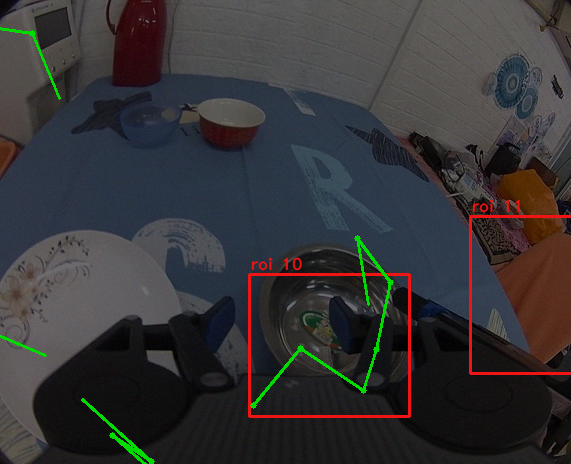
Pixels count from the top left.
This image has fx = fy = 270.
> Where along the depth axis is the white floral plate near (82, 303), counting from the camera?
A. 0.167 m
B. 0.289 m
A. 0.167 m
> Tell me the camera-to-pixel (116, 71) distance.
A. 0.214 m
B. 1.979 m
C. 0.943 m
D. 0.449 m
D. 0.449 m
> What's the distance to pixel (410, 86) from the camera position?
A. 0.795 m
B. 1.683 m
A. 0.795 m
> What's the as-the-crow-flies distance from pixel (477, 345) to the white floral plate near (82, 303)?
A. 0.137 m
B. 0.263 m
B. 0.263 m
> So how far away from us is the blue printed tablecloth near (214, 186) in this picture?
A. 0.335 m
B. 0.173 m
A. 0.335 m
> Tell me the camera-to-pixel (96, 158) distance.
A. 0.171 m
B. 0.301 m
B. 0.301 m
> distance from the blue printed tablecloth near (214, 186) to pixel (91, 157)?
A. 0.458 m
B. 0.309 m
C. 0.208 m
C. 0.208 m
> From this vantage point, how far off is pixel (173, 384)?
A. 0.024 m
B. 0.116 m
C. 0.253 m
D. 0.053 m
D. 0.053 m
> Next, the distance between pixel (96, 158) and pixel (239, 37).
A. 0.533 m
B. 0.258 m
A. 0.533 m
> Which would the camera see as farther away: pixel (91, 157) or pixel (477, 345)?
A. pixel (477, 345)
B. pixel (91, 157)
B. pixel (91, 157)
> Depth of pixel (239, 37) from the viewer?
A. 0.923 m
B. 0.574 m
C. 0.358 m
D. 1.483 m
B. 0.574 m
